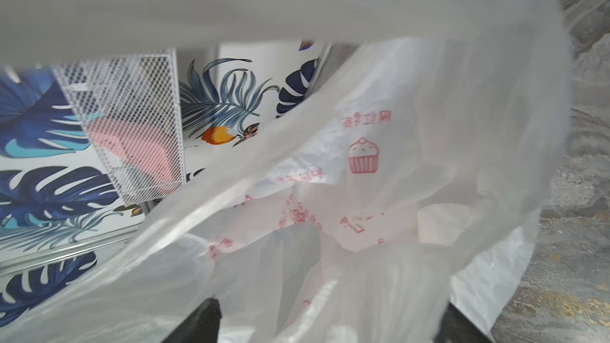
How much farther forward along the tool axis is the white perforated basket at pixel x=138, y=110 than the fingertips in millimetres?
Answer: The white perforated basket at pixel x=138, y=110 is 274 mm ahead.
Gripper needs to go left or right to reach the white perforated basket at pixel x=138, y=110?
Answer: Easy: left.
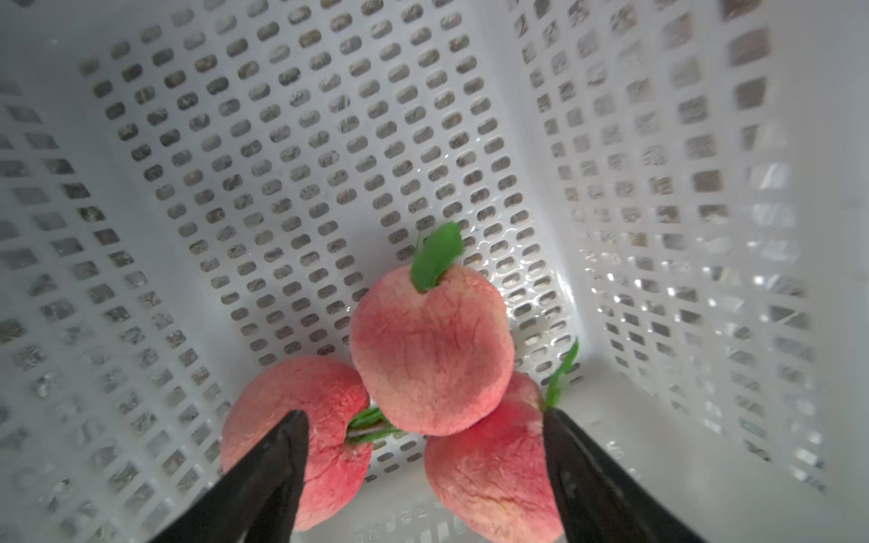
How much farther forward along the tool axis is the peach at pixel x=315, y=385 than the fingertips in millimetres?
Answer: The peach at pixel x=315, y=385 is 31 mm ahead.
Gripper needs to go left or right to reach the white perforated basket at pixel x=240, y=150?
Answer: Easy: left.
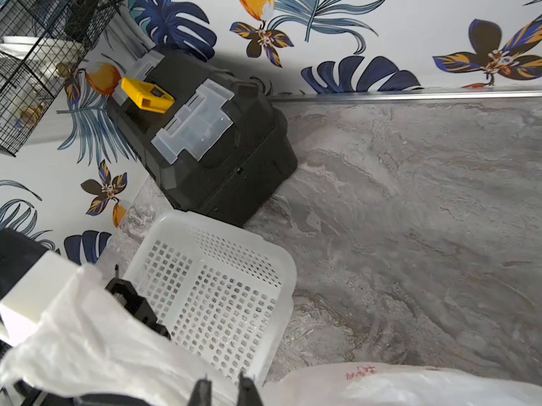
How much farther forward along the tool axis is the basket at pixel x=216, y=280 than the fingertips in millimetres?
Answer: The basket at pixel x=216, y=280 is 371 mm ahead.
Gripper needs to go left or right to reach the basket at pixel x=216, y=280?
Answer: Easy: left.
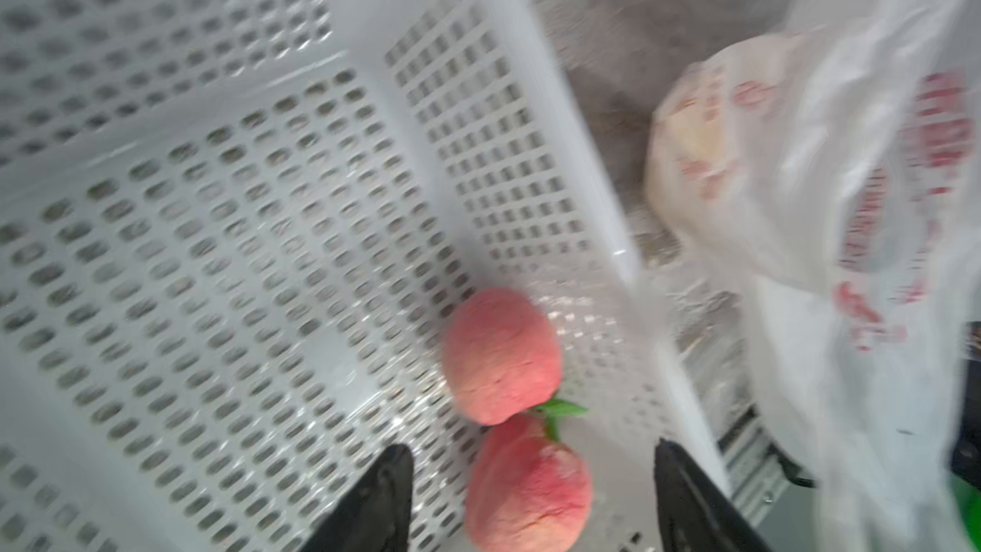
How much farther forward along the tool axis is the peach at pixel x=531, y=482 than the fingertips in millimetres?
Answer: The peach at pixel x=531, y=482 is 84 mm ahead.
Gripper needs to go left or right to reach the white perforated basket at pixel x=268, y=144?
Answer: Easy: left.
